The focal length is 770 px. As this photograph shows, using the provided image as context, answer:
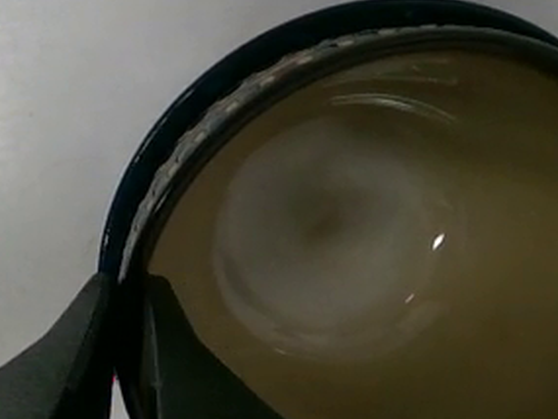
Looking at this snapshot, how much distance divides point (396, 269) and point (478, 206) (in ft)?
0.08

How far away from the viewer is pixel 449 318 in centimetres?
19.5

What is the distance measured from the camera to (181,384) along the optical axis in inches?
3.57

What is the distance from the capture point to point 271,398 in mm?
188

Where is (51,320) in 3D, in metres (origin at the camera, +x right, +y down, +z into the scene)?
(-0.065, 0.032, 0.215)

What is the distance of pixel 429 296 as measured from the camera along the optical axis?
0.649 ft

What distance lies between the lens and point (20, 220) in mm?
202

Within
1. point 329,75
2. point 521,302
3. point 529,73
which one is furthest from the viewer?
point 521,302

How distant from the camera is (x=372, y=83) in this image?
0.567ft

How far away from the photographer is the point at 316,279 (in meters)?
0.20

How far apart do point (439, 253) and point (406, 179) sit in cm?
2.0

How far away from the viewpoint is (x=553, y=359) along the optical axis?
183mm

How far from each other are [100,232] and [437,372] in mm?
94

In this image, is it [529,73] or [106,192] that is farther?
[106,192]

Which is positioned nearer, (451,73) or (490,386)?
(451,73)

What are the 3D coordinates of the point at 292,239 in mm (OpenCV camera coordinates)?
(3, 8, 196)

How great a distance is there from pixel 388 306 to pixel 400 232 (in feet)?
0.06

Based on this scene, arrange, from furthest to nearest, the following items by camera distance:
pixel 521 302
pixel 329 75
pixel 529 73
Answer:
pixel 521 302
pixel 529 73
pixel 329 75

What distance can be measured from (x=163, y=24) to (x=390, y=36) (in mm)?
74

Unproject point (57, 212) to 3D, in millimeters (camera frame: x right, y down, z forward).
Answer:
(-60, 1, 203)

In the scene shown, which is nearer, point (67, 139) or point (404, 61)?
point (404, 61)

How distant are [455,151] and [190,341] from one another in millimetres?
98

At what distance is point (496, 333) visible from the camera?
19.0 cm
